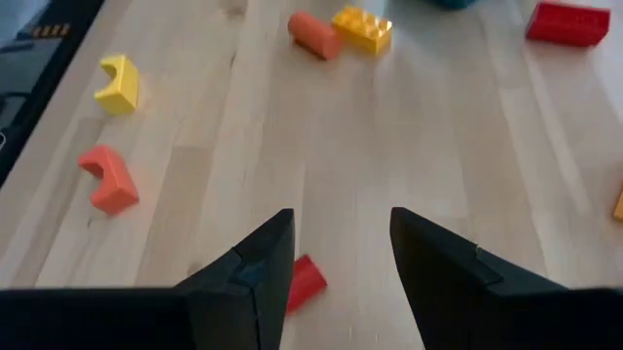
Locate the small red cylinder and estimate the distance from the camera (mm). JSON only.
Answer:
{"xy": [304, 282], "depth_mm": 225}

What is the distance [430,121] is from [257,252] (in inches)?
10.87

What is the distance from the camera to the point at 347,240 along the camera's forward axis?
263 mm

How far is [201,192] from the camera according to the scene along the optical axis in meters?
0.302

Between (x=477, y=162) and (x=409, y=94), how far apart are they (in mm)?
96

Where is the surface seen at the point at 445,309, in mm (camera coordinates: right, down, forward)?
(31, 31, 72)

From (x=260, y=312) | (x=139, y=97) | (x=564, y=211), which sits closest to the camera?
(x=260, y=312)

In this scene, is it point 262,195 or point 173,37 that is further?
point 173,37

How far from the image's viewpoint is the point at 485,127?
0.970 ft

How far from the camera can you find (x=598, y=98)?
0.965 ft

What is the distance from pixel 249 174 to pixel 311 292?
0.423 feet

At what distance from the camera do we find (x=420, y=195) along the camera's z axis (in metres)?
0.273

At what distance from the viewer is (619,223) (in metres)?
0.243

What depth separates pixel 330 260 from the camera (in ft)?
0.847

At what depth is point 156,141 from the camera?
33.7 centimetres

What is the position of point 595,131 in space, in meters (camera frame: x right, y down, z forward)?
(0.254, -0.039, 0.280)

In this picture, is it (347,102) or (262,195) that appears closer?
(262,195)

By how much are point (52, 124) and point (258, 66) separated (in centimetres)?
25.2
